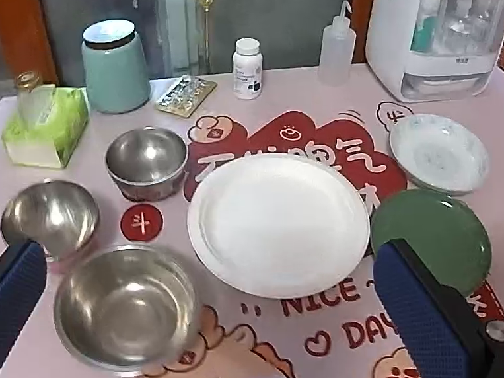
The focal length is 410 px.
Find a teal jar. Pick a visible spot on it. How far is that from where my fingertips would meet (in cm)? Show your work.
Where the fingertips would meet: pixel (204, 234), depth ≈ 13.1 cm
Teal jar: pixel (114, 58), depth ≈ 63.3 cm
Ahead = object depth − fingertip depth = 63.3 − 13.1 = 50.2 cm
Right of the fingertips ≈ -14.4 cm
Down from the fingertips ≈ -14.7 cm
Straight-line distance = √(ahead² + right² + down²) = √(50.2² + (-14.4)² + (-14.7)²) = 54.3 cm
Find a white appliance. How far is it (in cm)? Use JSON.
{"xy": [456, 58], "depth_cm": 61.5}
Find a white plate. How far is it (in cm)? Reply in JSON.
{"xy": [275, 225], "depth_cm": 50.2}
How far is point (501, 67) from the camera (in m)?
2.050
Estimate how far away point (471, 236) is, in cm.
44.5
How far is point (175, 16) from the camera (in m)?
0.745
